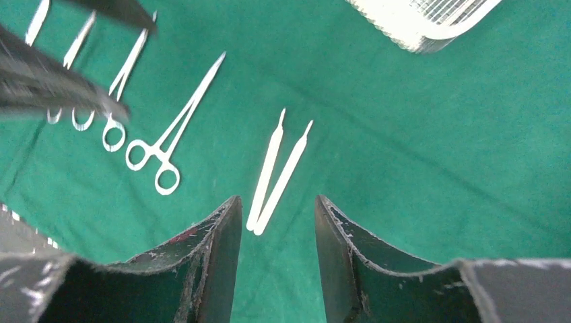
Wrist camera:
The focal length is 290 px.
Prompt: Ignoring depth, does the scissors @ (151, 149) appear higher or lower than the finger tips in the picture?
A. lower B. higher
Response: B

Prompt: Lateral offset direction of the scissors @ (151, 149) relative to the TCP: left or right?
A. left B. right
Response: A

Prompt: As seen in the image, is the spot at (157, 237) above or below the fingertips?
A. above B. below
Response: B

